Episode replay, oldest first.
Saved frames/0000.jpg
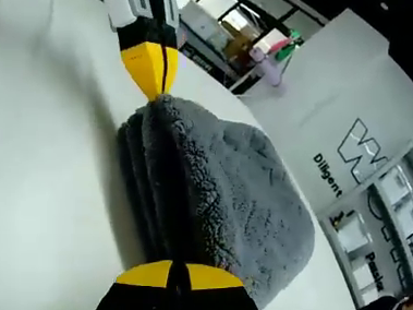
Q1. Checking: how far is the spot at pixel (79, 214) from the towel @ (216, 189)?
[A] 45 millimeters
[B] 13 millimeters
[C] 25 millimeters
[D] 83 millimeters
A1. D

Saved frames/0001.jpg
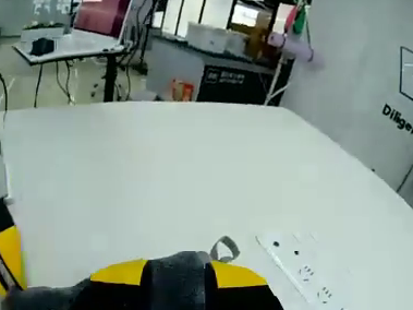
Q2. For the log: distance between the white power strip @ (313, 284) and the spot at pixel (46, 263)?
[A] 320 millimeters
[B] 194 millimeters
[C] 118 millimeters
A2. A

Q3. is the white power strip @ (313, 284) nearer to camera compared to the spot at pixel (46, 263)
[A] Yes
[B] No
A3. B

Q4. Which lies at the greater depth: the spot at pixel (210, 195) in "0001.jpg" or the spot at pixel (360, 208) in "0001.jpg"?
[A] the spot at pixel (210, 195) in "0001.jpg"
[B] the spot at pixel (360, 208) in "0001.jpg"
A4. B

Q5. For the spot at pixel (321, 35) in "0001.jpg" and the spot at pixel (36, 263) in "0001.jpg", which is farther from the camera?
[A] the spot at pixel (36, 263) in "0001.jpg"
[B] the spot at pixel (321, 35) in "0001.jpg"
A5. B

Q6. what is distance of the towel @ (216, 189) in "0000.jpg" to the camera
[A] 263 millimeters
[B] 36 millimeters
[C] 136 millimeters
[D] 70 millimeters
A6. C

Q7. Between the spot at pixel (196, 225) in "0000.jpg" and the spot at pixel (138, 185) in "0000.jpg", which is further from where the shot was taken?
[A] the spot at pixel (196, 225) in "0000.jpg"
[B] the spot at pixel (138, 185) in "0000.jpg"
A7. B

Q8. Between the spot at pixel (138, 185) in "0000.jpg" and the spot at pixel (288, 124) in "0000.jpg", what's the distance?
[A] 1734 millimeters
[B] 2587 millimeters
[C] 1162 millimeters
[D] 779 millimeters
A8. B

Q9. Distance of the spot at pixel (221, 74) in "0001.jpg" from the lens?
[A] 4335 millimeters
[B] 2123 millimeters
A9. B

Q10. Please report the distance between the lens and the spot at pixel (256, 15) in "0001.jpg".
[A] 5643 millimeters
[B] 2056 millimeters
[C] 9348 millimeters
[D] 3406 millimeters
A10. D

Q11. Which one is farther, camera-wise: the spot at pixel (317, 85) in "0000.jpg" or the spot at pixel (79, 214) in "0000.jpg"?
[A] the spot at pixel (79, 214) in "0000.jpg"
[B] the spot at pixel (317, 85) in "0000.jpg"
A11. B

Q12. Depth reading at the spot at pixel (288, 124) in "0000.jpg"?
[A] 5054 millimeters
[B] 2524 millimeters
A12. B

